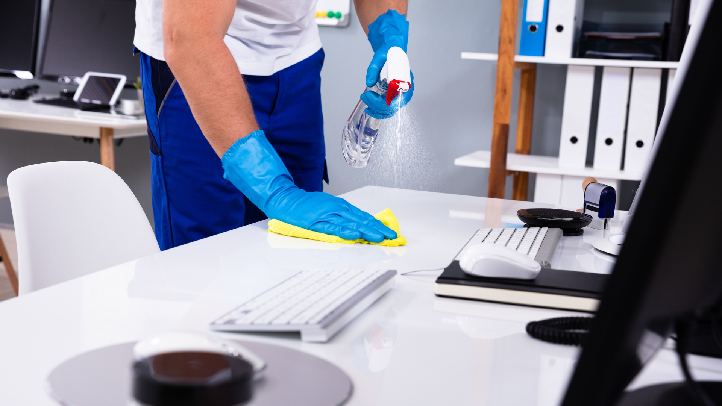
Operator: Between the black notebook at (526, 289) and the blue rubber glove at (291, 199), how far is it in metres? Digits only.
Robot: 0.44
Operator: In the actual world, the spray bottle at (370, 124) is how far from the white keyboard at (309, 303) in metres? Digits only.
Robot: 0.87
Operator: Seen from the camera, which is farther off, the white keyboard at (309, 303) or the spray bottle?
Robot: spray bottle
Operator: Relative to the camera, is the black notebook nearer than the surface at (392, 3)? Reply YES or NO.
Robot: YES
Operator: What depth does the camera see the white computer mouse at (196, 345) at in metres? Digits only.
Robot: 0.81
